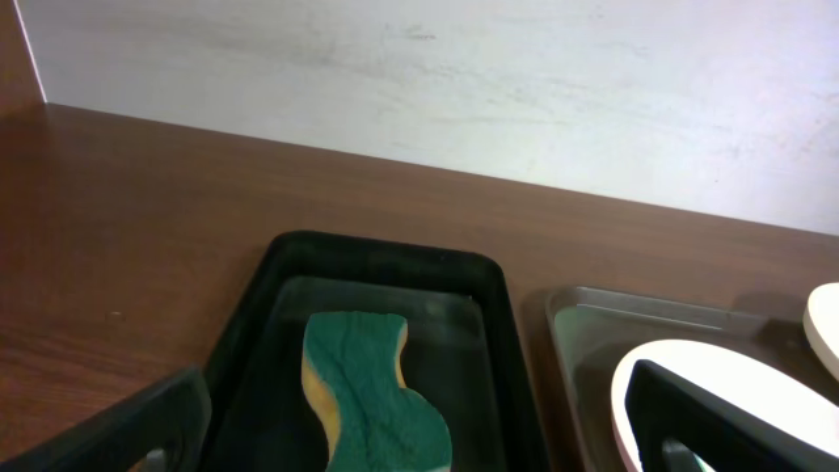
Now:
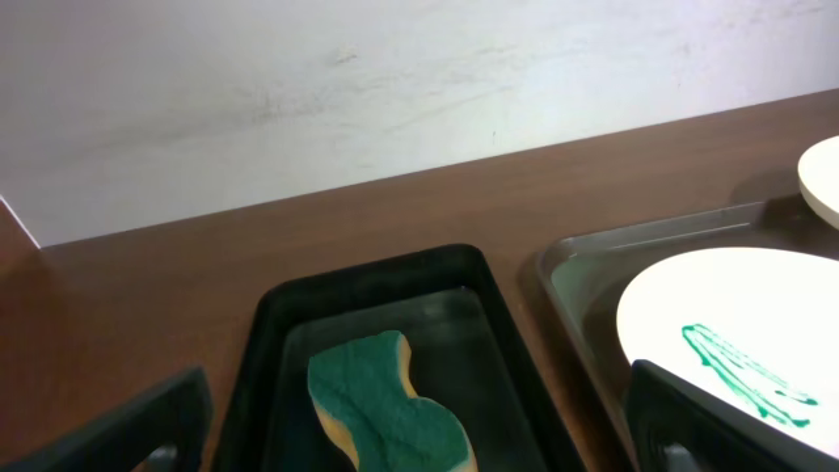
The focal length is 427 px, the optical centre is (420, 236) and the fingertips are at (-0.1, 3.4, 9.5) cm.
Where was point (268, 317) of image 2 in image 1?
[275, 258]
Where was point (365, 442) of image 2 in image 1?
[350, 415]
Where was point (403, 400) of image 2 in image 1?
[395, 386]
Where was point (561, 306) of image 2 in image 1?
[559, 349]
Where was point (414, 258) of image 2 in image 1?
[435, 253]
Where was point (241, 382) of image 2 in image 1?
[239, 313]
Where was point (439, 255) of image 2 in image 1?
[460, 258]
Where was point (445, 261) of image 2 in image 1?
[463, 266]
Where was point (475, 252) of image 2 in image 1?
[496, 269]
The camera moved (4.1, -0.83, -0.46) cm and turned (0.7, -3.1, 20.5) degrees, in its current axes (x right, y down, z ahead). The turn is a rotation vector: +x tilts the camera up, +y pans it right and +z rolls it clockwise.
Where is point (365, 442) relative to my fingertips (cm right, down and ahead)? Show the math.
Same point in image 1: (350, 415)
Lens distortion: small
Corrected for the turn = (350, 415) rotated by (-0.7, 3.1, -20.5) degrees = (441, 430)
Parallax in x = 441 - 365 = 76 px
Pixels from centre = 441 - 420 = 21 px
Depth = (focal length × move right - pixels from centre × move ahead) / parallax = (427 × 4.1 - 21 × (-0.46)) / 76 = (1750.7 - (-9.66)) / 76 = 1760.36 / 76 = 23.2 cm
Right of the camera ≈ -3.1 cm
Down from the camera ≈ 11.3 cm
From the fingertips = (right, down, depth) - fingertips = (-3.1, 11.3, 23.2) - (-0.1, 3.4, 9.5) = (-3.0, 7.9, 13.7) cm
Between the fingers? no
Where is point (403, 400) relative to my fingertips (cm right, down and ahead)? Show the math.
Same point in image 1: (395, 386)
Lens distortion: small
Corrected for the turn = (395, 386) rotated by (-0.7, 3.1, -20.5) degrees = (473, 387)
Parallax in x = 473 - 403 = 70 px
Pixels from centre = 473 - 420 = 53 px
Depth = (focal length × move right - pixels from centre × move ahead) / parallax = (427 × 4.1 - 53 × (-0.46)) / 70 = (1750.7 - (-24.38)) / 70 = 1775.08 / 70 = 25.4 cm
Right of the camera = (x - centre x) × depth / focal length = (403 - 420) × 25.4 / 427 = -1.0 cm
Down from the camera = (y - centre y) × depth / focal length = (400 - 236) × 25.4 / 427 = 9.8 cm
From the fingertips = (right, down, depth) - fingertips = (-1.0, 9.8, 25.4) - (-0.1, 3.4, 9.5) = (-0.9, 6.4, 15.9) cm
Between the fingers? no
